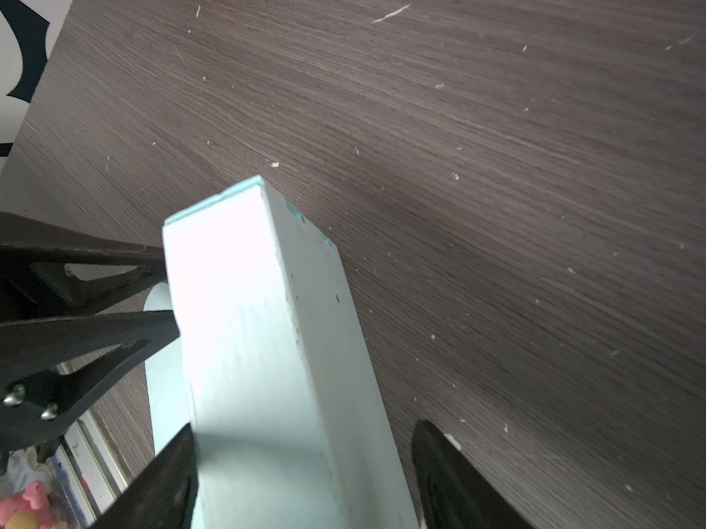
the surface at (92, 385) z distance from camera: 12.1 cm
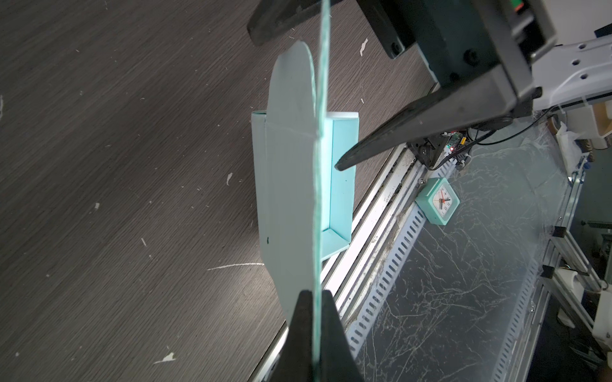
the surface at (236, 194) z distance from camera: 28.2 cm
